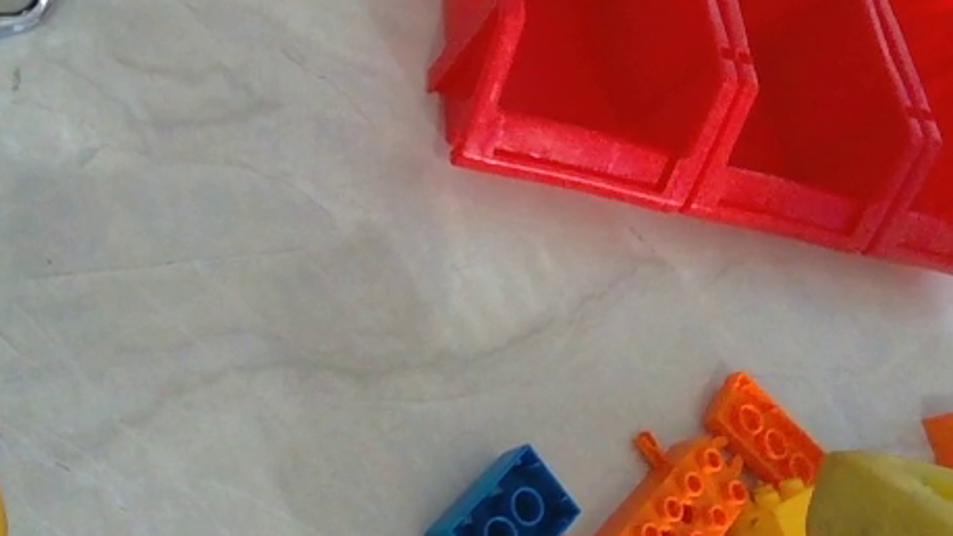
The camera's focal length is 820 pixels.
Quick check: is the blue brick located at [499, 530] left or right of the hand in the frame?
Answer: right
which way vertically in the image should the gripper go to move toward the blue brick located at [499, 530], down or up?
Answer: down
